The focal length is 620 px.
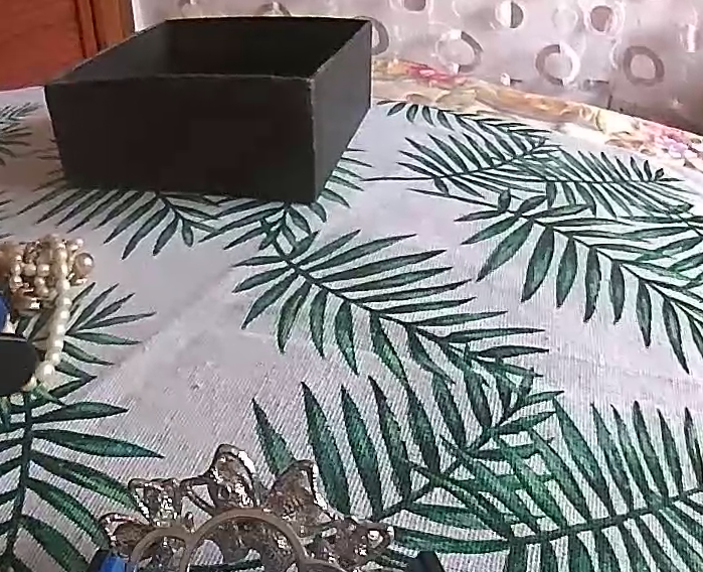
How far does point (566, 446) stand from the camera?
160 millimetres

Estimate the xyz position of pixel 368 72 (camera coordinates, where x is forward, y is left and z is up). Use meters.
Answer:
(0.330, -0.012, 0.119)

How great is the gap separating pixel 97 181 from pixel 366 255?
0.140m

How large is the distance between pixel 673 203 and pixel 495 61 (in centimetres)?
187.7

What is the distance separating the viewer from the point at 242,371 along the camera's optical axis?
17.9 cm

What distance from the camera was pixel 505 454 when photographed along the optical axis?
15.7cm

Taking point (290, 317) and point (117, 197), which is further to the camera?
point (117, 197)

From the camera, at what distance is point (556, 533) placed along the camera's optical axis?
137 mm

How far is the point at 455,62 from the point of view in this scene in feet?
6.661

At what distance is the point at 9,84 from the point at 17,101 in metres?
0.821

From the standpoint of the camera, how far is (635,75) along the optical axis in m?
1.847

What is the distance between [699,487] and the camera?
5.87 inches

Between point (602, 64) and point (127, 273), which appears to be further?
point (602, 64)

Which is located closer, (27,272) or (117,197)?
(27,272)

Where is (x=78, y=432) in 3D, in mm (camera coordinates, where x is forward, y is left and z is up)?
(157, 76, -39)

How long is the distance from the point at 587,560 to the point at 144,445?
0.388 feet

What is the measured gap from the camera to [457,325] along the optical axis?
199 millimetres
